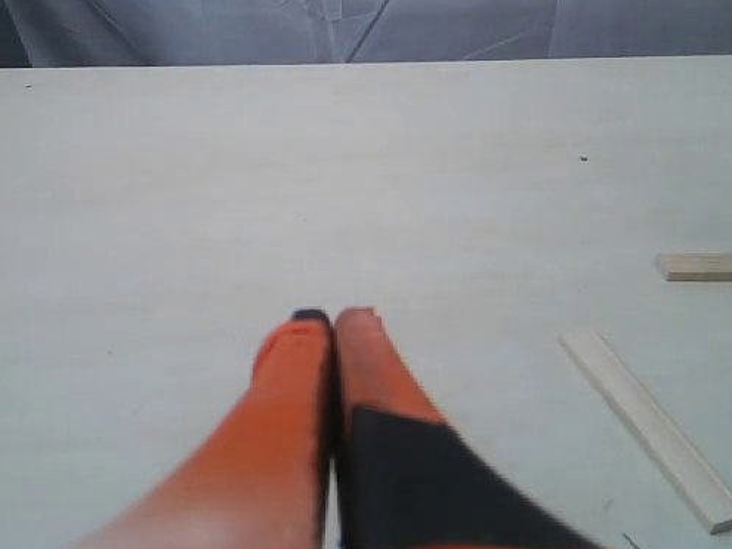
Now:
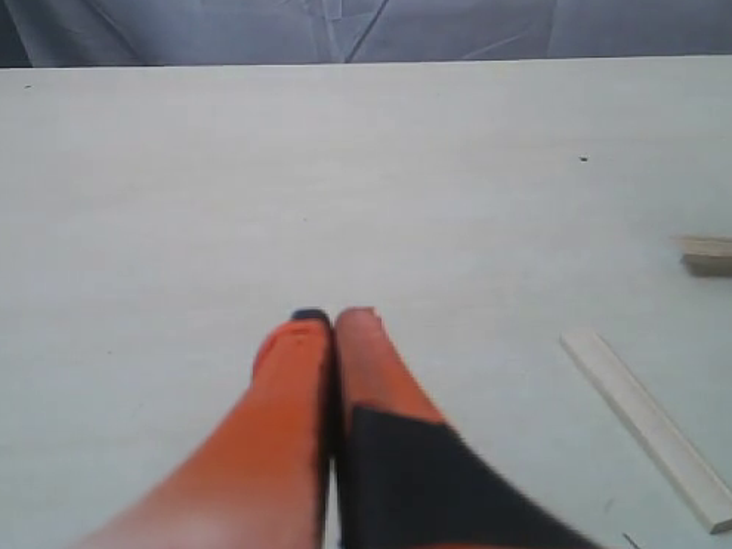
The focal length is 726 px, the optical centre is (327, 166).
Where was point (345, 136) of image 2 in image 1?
[344, 137]
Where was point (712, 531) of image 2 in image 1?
[712, 532]
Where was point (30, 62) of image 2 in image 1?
[30, 62]
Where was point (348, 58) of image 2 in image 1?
[348, 58]
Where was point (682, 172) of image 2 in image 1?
[682, 172]
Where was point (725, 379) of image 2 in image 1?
[725, 380]
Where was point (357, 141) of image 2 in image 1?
[356, 141]
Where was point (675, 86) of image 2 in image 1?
[675, 87]
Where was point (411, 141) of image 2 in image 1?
[411, 141]
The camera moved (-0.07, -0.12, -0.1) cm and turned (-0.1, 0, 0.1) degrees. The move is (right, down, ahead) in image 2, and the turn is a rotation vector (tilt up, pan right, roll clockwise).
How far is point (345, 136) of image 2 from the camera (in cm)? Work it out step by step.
In image 1: (344, 137)
Lens distortion: small
Corrected for the turn = (344, 137) rotated by (0.1, 0, -0.1) degrees = (344, 136)
Disparity in x = 344 − 345 = -1 px, too small to triangulate
Depth ≈ 56.6 cm
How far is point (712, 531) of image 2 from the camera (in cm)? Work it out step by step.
In image 1: (712, 532)
Lens distortion: small
Corrected for the turn = (712, 532) rotated by (0.1, 0, -0.1) degrees = (712, 530)
Disparity in y = 530 − 531 = -1 px, too small to triangulate
Depth ≈ 28.8 cm
